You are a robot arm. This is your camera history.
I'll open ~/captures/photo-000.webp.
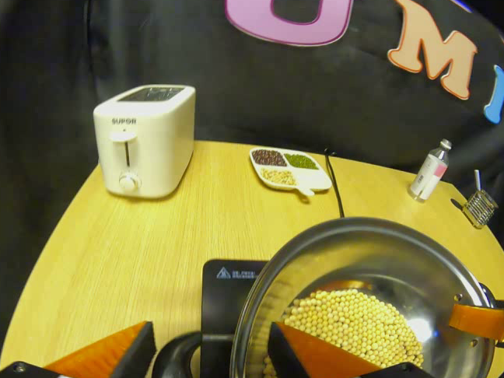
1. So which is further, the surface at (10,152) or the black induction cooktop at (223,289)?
The more distant is the surface at (10,152).
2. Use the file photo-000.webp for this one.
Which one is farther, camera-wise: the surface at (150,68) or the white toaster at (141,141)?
The surface at (150,68) is further.
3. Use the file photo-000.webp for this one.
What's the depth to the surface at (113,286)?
207 mm, roughly.
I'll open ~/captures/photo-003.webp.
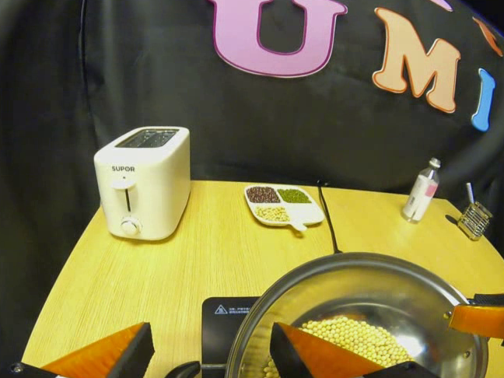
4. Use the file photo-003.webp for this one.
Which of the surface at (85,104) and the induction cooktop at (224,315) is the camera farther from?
The surface at (85,104) lies farther out.
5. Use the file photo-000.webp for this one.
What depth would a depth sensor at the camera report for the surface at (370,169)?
Approximately 594 mm.
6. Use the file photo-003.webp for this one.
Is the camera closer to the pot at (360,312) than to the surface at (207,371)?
No.
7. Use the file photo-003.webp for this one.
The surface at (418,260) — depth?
It's roughly 385 mm from the lens.
